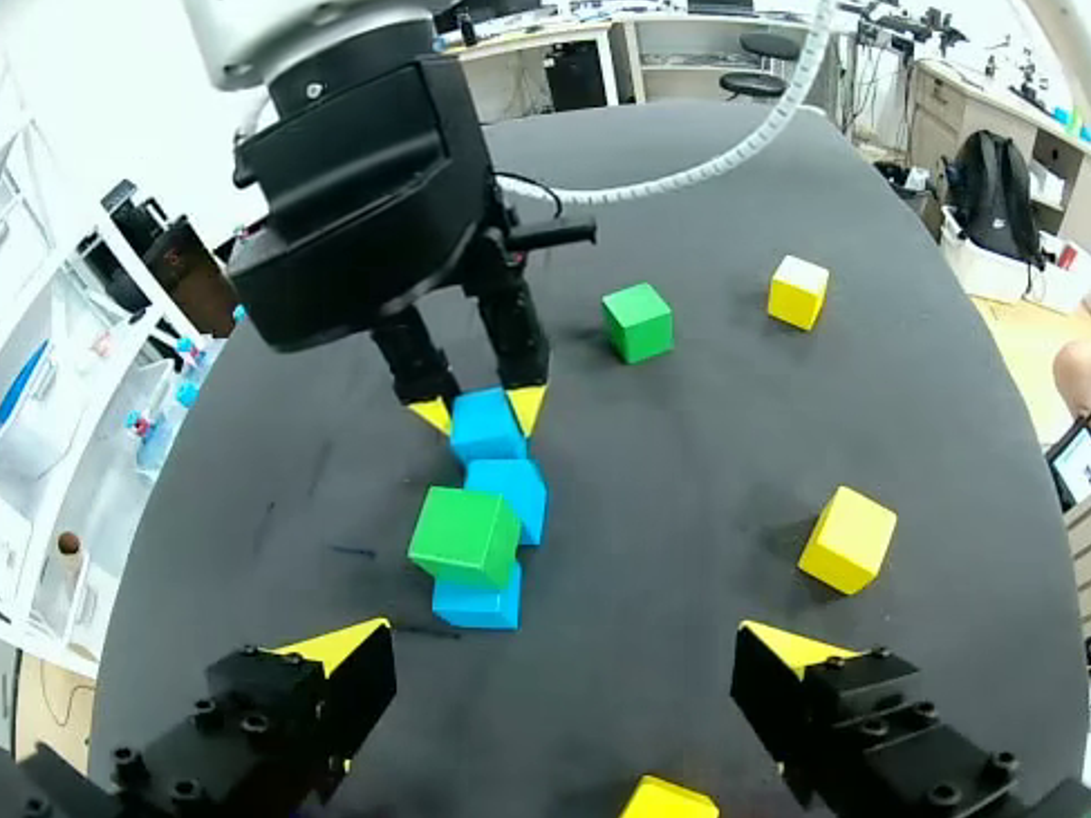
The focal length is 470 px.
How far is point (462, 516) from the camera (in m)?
0.168
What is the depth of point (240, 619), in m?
0.225
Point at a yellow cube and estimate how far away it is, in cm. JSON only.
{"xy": [850, 536], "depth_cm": 16.1}
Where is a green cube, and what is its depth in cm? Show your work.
Position in the image: (637, 312)
Opposite edges: (628, 287), (651, 358)
Size in the image = sqrt((651 - 628)^2 + (358 - 287)^2) = 75 px
Actual size ≈ 4.2 cm
Distance from the camera = focal length * actual size / size in the image = 470 * 4.2 / 75 = 26.3 cm
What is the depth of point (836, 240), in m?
0.300
